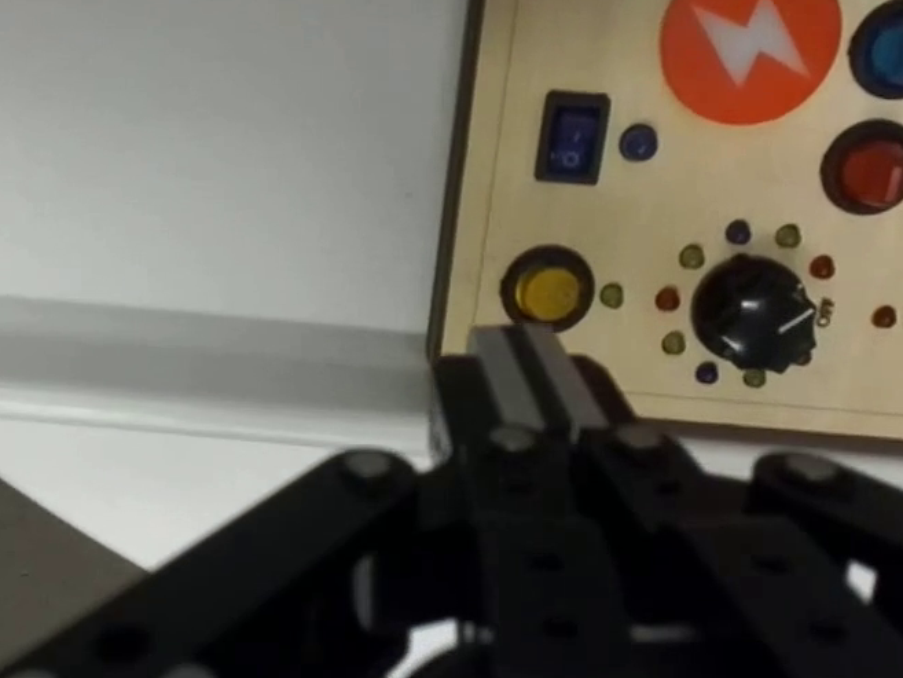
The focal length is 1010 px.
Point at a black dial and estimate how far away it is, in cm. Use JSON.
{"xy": [753, 312], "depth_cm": 24.5}
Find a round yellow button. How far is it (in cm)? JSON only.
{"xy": [547, 290], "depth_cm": 25.5}
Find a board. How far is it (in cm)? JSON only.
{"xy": [900, 391], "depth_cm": 25.8}
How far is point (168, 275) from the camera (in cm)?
28.3
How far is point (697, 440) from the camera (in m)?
0.27
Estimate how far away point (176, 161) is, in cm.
27.2
